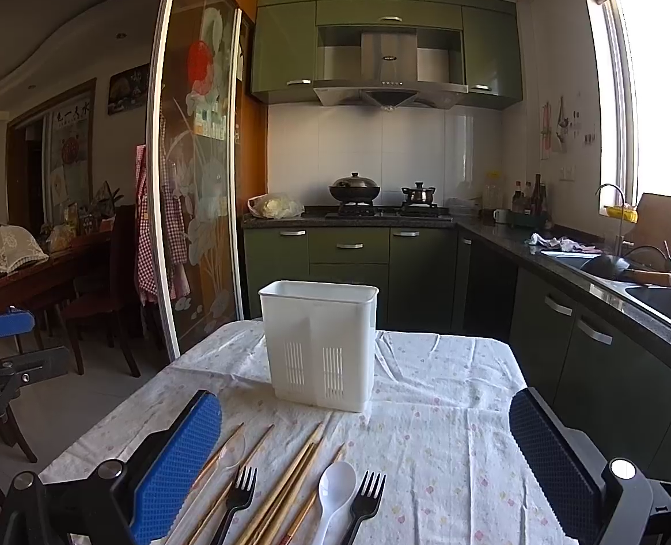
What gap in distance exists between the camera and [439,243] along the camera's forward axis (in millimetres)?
2019

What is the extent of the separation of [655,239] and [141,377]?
2579 mm

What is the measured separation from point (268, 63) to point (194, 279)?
1.469m

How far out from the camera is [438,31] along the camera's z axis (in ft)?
6.185

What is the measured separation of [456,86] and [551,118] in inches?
23.65

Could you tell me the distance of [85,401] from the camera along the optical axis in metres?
1.520

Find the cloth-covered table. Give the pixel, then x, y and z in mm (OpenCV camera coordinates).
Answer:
(457, 471), at (130, 215, 326)

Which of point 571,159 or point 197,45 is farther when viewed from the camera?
point 571,159

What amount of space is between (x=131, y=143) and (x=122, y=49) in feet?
3.286

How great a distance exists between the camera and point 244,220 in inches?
82.60

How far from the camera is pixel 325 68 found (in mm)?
2325

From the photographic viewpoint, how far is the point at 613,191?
1.261 m

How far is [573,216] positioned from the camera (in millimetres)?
1555

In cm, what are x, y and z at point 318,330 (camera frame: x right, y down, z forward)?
(-2.0, 6.9, 42.6)

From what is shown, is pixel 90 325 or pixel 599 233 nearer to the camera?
pixel 599 233

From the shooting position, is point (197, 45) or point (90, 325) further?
point (90, 325)

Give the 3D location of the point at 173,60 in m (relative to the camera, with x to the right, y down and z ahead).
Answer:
(-0.697, -0.904, 1.192)

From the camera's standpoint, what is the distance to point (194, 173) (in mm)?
1530
